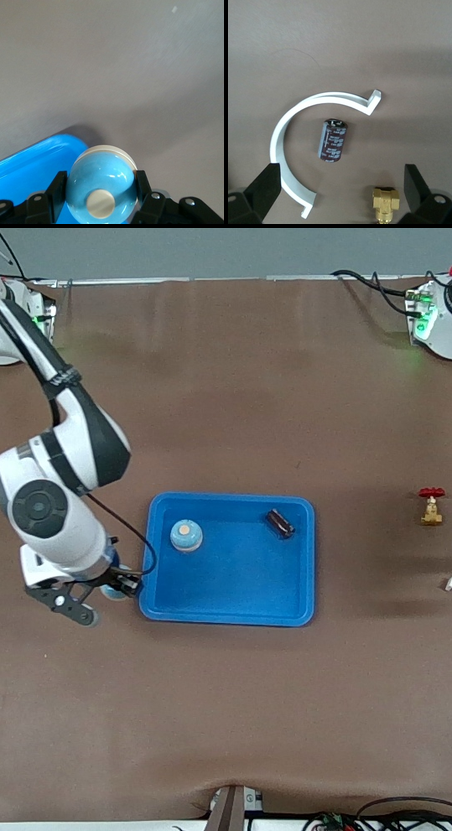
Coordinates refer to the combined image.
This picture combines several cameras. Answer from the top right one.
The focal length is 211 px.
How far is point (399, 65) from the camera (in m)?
0.254
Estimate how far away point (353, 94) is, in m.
0.264
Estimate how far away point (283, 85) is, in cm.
26.7
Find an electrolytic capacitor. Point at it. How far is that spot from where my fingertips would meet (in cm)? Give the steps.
Where the fingertips would meet: at (342, 175), depth ≈ 16.4 cm
Electrolytic capacitor: at (333, 140), depth ≈ 25.0 cm
Ahead = object depth - fingertip depth = 25.0 - 16.4 = 8.6 cm
Right of the fingertips ≈ -1.6 cm
Down from the fingertips ≈ -0.9 cm
Distance = sqrt(ahead^2 + right^2 + down^2) = sqrt(8.6^2 + (-1.6)^2 + (-0.9)^2) = 8.8 cm
